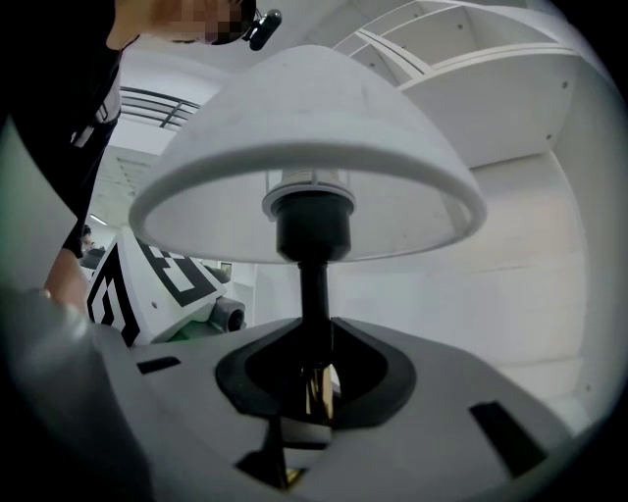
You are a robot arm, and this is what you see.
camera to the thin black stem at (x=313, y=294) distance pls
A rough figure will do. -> 0.10 metres
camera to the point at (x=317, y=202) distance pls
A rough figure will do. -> 0.10 metres
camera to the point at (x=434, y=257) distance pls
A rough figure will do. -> 0.28 metres
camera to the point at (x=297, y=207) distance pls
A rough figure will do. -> 0.10 metres
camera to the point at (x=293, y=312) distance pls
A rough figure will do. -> 0.38 metres
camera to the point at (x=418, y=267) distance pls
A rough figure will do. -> 0.31 metres
